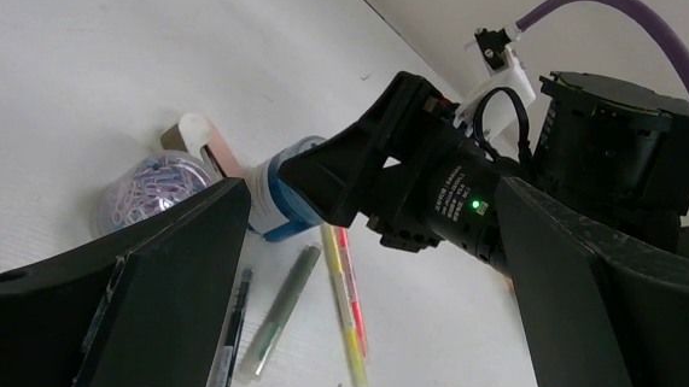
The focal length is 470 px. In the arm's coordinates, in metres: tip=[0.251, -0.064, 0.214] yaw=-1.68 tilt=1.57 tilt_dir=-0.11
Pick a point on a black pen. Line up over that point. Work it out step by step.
Black pen: pixel (223, 376)
Where the gripper would land: (96, 325)
Gap right in the image ≈ 0.081 m
Gap up in the image ≈ -0.014 m
Image right, in the arm's axes = (cos(yaw), sin(yaw)) = (cos(-1.68), sin(-1.68)) = (-0.109, -0.994)
Image up, in the arm's axes = (-sin(yaw), cos(yaw)) = (0.994, -0.109)
Move = gap right * image right + gap up * image up = 0.081 * (-0.109, -0.994) + (-0.014) * (0.994, -0.109) = (-0.023, -0.079) m
Goal = tip + move = (0.251, -0.064) + (-0.023, -0.079) = (0.228, -0.143) m
Distance to move = sqrt((-0.023)^2 + (-0.079)^2) = 0.082 m
Lined up before moving (within 0.02 m)? 0.082 >= 0.02, so no
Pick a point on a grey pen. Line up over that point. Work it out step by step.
Grey pen: pixel (263, 342)
Where the gripper would land: (96, 325)
Gap right in the image ≈ 0.108 m
Gap up in the image ≈ 0.012 m (as if seen from straight overhead; perspective puts the point's pixel below the landing spot)
Image right, in the arm's axes = (cos(yaw), sin(yaw)) = (cos(-1.68), sin(-1.68)) = (-0.109, -0.994)
Image up, in the arm's axes = (-sin(yaw), cos(yaw)) = (0.994, -0.109)
Move = gap right * image right + gap up * image up = 0.108 * (-0.109, -0.994) + 0.012 * (0.994, -0.109) = (0.000, -0.109) m
Goal = tip + move = (0.251, -0.064) + (0.000, -0.109) = (0.251, -0.173) m
Distance to move = sqrt(0.000^2 + (-0.109)^2) = 0.109 m
Lined up before moving (within 0.02 m)? 0.109 >= 0.02, so no
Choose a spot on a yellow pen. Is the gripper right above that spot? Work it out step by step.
Yellow pen: pixel (328, 236)
Where the gripper would land: (96, 325)
Gap right in the image ≈ 0.159 m
Gap up in the image ≈ 0.113 m
Image right, in the arm's axes = (cos(yaw), sin(yaw)) = (cos(-1.68), sin(-1.68)) = (-0.109, -0.994)
Image up, in the arm's axes = (-sin(yaw), cos(yaw)) = (0.994, -0.109)
Move = gap right * image right + gap up * image up = 0.159 * (-0.109, -0.994) + 0.113 * (0.994, -0.109) = (0.095, -0.170) m
Goal = tip + move = (0.251, -0.064) + (0.095, -0.170) = (0.346, -0.234) m
Distance to move = sqrt(0.095^2 + (-0.170)^2) = 0.195 m
Lined up (within 0.02 m)? 0.195 >= 0.02, so no
